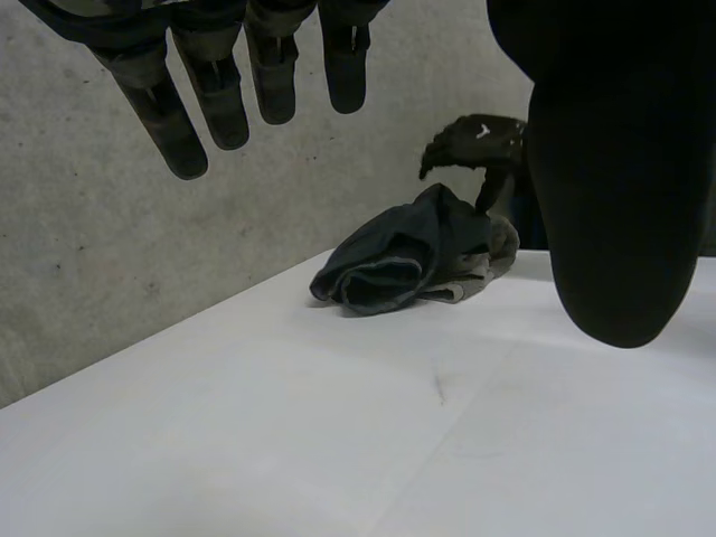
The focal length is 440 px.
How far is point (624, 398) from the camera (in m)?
0.37
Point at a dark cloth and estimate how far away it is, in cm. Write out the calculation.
Position in the image: (382, 267)
Edges: (333, 299), (473, 207)
Size in pixels = √((473 - 333)² + (299 - 207)²) = 168 px
True size ≈ 24.6 cm
Depth = focal length × true size / size in pixels = 440 × 24.6 / 168 = 64.4 cm
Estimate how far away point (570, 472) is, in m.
0.31
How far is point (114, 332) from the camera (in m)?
0.68
